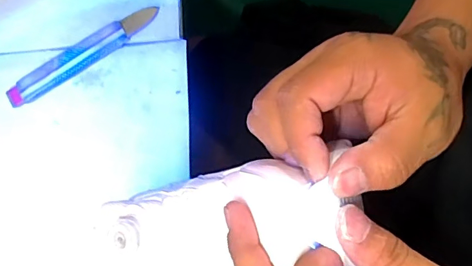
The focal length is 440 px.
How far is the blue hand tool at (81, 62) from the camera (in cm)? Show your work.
Edge pixels: (9, 101), (158, 7)
Actual size across the view ≈ 17.6 cm
Apparent size = sqrt((158 - 9)^2 + (101 - 7)^2) = 176 px
Distance from the camera = focal length * actual size / apparent size = 440 * 17.6 / 176 = 44.0 cm
